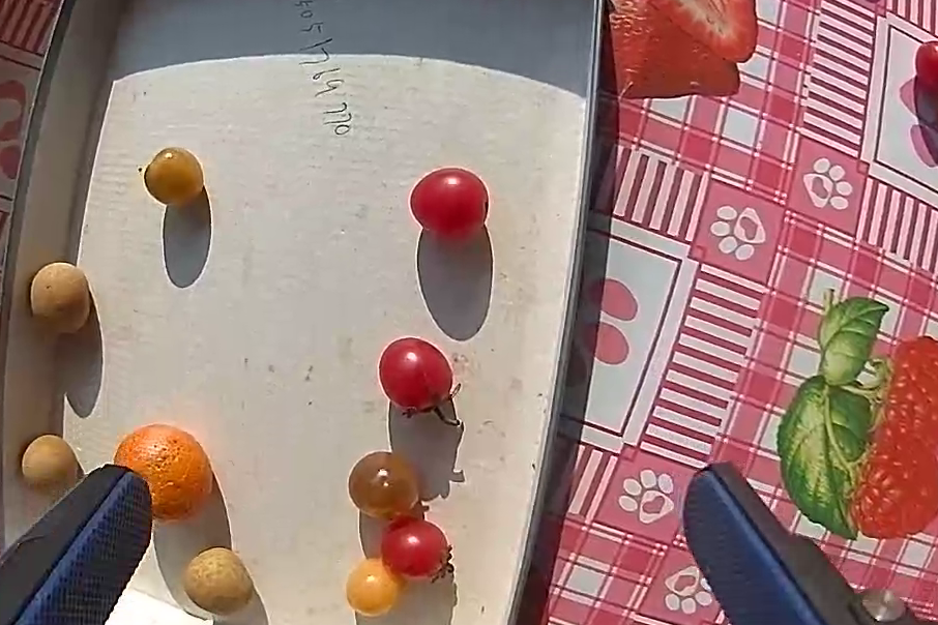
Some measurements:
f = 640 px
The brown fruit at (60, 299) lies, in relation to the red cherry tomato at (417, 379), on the left side of it in the image.
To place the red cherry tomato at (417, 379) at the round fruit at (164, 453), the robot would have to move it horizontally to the left in the image.
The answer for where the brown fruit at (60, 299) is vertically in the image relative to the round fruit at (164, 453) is up.
